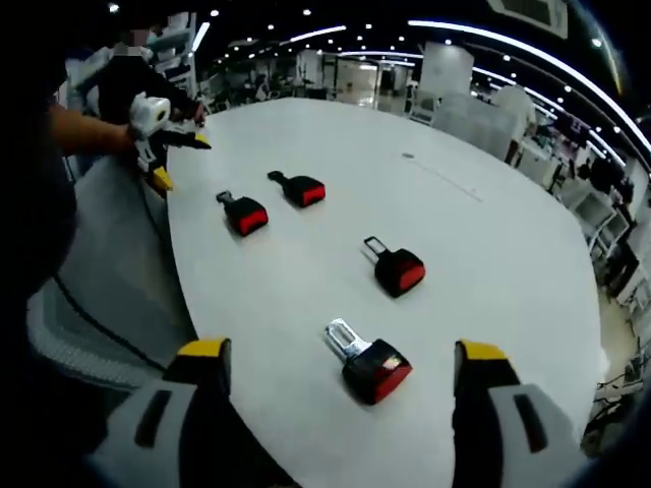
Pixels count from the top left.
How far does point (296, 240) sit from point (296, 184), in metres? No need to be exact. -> about 0.09 metres
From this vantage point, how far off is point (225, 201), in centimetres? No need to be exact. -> about 29 centimetres
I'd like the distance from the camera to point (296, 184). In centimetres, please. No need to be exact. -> about 30 centimetres
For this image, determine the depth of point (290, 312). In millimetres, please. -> about 203 millimetres
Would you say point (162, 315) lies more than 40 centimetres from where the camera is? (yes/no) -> no
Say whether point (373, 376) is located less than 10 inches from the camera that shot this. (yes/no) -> yes
